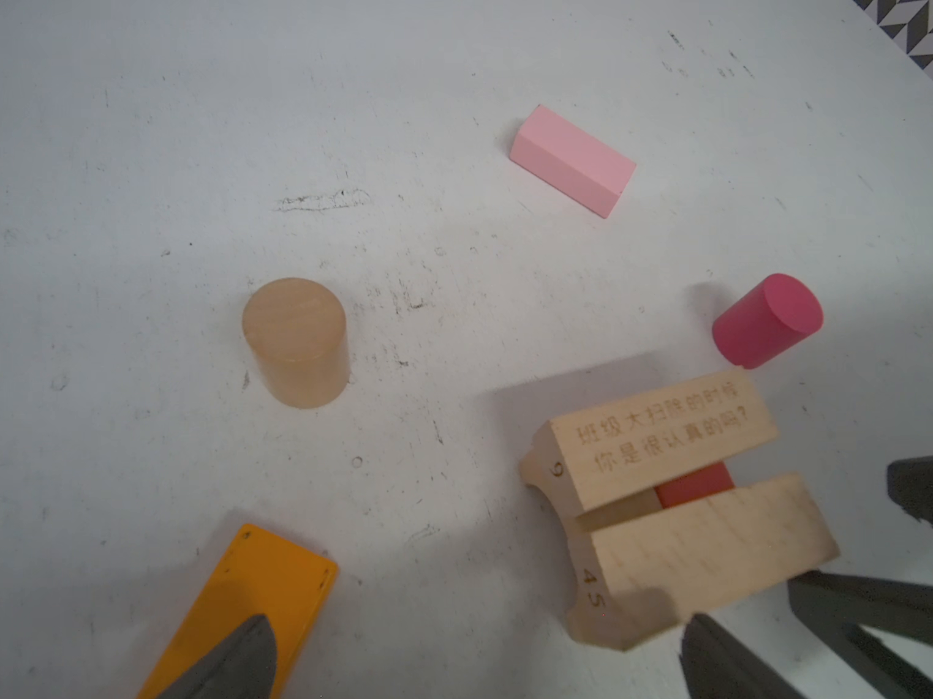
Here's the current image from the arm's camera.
(1) Would you mind estimating how wide the tan cylinder at 295,340 is?
Options: 8.9 cm | 5.0 cm | 15.9 cm | 2.8 cm
Solution: 2.8 cm
(2) Planning a pinch grasp on the pink bar at 571,162: how wide is it?
Options: 1.5 cm | 3.3 cm | 0.7 cm
Solution: 3.3 cm
(3) Measure the straight-line distance from the orange bar at 269,591 to the pink bar at 571,162.
Options: 21.9 cm | 141.2 cm | 40.8 cm | 75.9 cm
Solution: 21.9 cm
(4) How far does the camera sit from the tan cylinder at 295,340?
Options: 4.2 cm | 6.0 cm | 8.5 cm | 12.0 cm
Solution: 12.0 cm
(5) Which is closer to the camera if you compare the pink bar at 571,162 and the orange bar at 269,591?
Options: the orange bar | the pink bar
Solution: the orange bar
(6) What is the longest dimension of the pink bar at 571,162?
Options: 6.1 cm | 3.1 cm | 11.9 cm | 23.6 cm
Solution: 6.1 cm
